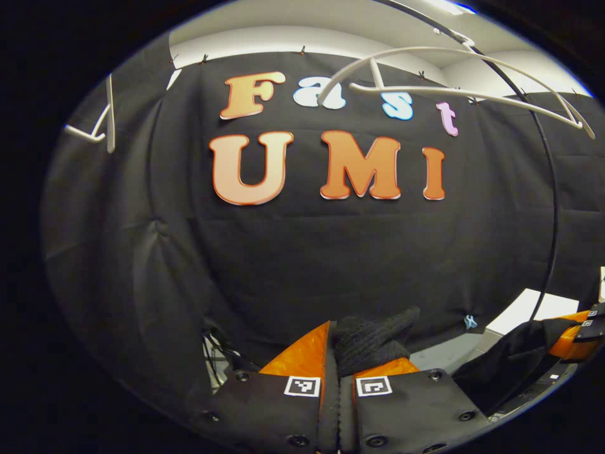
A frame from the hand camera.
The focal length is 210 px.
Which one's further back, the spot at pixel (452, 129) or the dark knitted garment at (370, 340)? The spot at pixel (452, 129)
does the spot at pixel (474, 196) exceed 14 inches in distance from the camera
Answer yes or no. Yes
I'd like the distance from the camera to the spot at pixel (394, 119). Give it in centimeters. 71.3 centimeters
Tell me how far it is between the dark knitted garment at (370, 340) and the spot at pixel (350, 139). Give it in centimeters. 78.4 centimeters
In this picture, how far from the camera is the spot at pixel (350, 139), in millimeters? 705 millimeters
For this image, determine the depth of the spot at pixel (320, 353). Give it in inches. 3.6 inches
